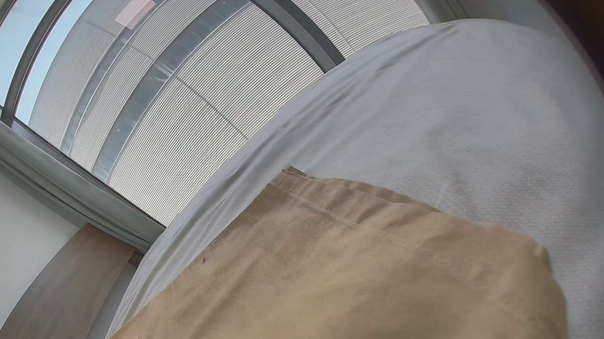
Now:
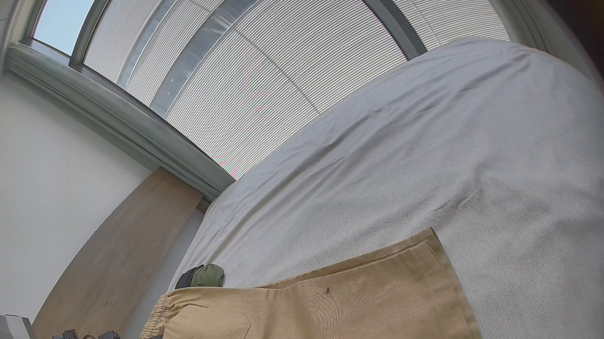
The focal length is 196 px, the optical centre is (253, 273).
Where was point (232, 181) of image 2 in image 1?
[163, 230]
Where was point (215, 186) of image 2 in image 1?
[147, 239]
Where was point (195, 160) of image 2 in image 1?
[121, 213]
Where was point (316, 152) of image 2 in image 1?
[219, 188]
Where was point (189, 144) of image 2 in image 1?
[113, 196]
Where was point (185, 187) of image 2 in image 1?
[115, 242]
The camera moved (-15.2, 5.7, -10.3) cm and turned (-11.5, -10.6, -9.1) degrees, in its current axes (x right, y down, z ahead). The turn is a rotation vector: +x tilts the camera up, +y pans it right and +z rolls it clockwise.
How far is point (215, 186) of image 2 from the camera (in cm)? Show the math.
Same point in image 1: (147, 239)
Lens distortion: too large to triangulate
Depth ≈ 131.2 cm
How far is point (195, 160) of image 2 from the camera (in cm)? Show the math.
Same point in image 1: (121, 213)
Lens distortion: too large to triangulate
Depth ≈ 116.1 cm
